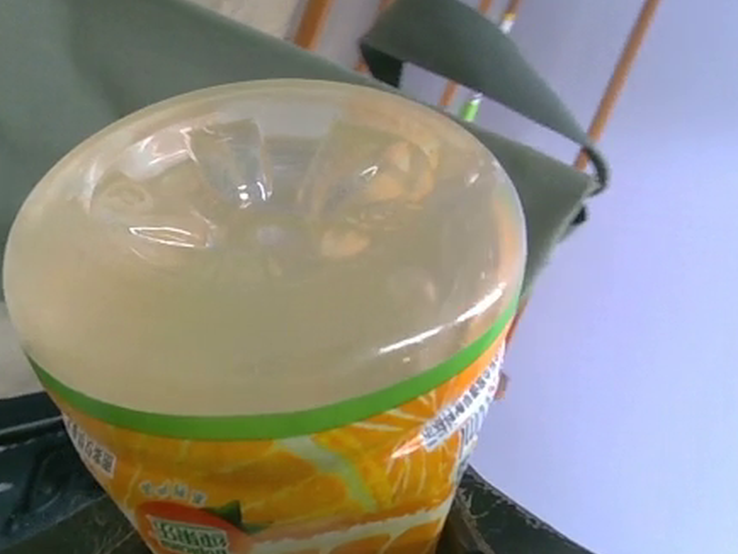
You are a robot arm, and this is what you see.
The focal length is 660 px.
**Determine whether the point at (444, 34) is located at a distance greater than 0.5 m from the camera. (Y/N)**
N.

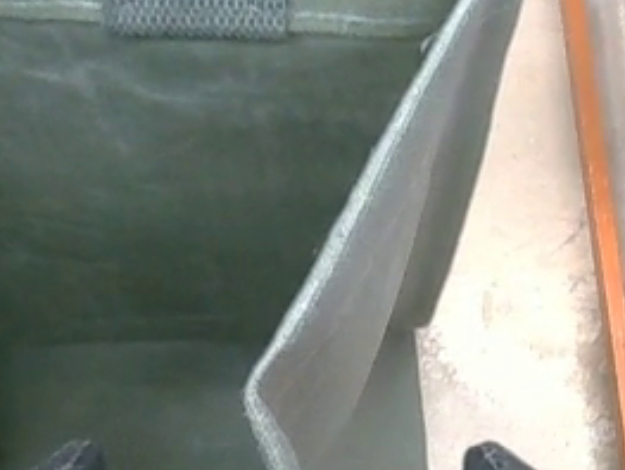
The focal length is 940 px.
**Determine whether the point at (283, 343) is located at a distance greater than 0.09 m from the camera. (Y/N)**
Y.

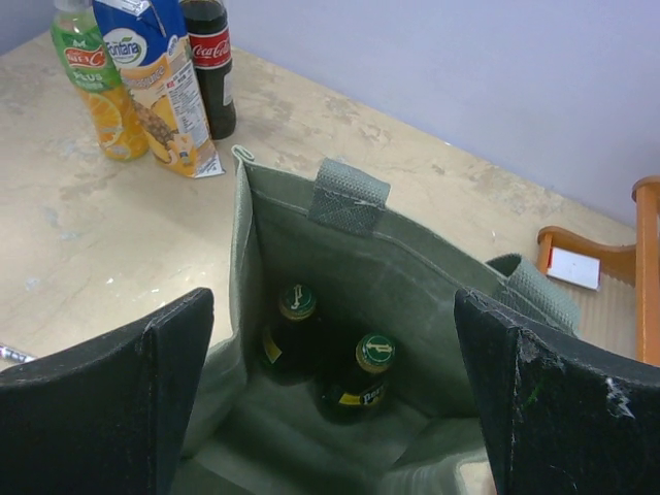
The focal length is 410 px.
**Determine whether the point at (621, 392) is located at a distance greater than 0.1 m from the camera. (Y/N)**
N.

